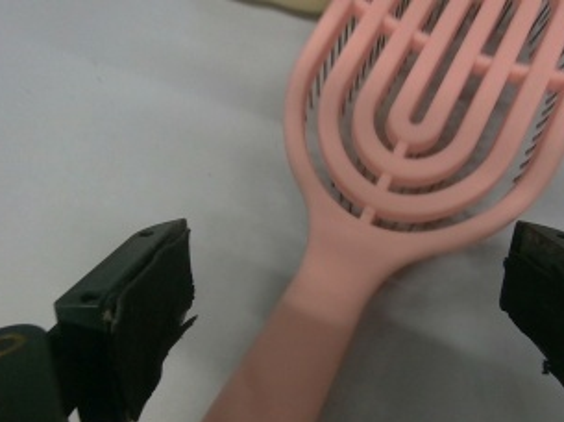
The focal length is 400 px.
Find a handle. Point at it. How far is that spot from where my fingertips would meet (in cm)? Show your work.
Where the fingertips would meet: pixel (338, 245), depth: about 11.2 cm
Handle: pixel (265, 411), depth: about 9.4 cm
Forward = object depth - fingertip depth = 9.4 - 11.2 = -1.8 cm
Right of the fingertips: about -1.8 cm
Down from the fingertips: about 3.8 cm
Straight-line distance = sqrt(forward^2 + right^2 + down^2) = sqrt((-1.8)^2 + (-1.8)^2 + 3.8^2) = 4.6 cm
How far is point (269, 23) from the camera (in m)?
0.16
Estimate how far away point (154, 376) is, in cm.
7.7
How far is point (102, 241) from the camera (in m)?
0.14
